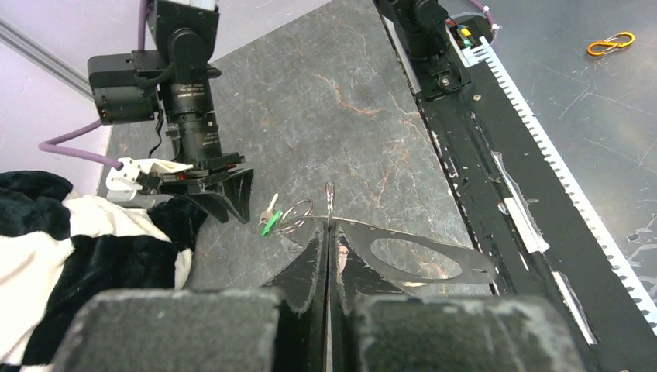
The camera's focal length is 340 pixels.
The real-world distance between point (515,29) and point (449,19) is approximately 4.2 inches.
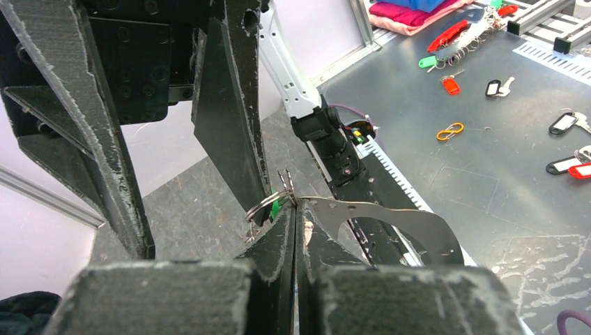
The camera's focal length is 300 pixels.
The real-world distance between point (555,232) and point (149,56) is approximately 20.1 inches.
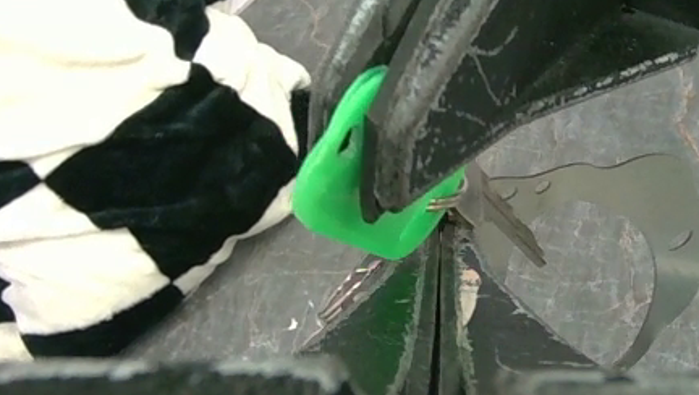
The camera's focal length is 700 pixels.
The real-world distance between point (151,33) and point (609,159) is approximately 15.8 inches.
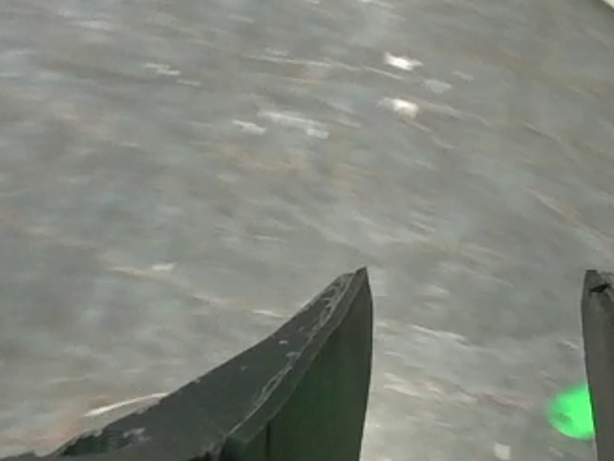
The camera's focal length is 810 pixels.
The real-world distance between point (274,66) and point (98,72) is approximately 3.7 inches.
